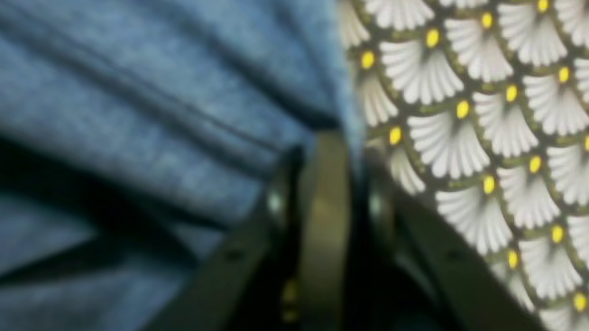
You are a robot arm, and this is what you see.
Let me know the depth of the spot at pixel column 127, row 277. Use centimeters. 13.7 centimeters
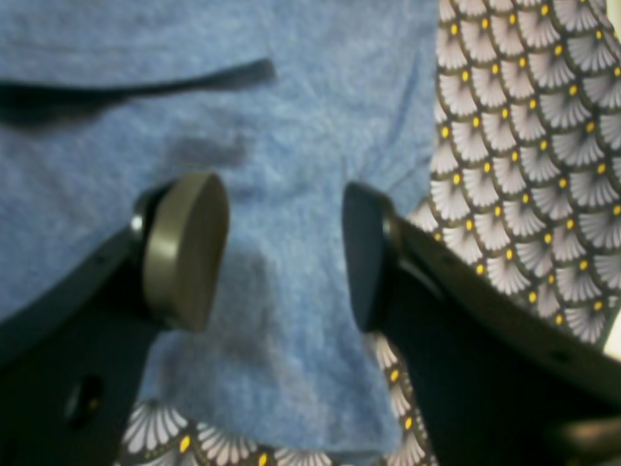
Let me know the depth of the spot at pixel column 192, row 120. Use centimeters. 14.0 centimeters
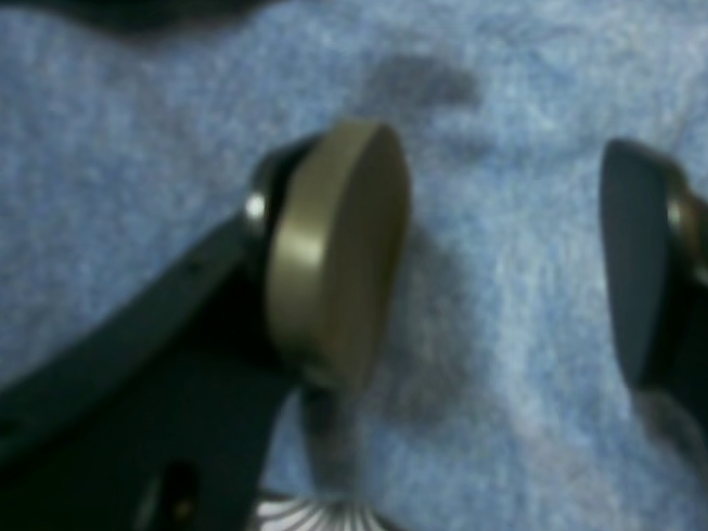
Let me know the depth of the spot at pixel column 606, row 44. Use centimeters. 14.7 centimeters
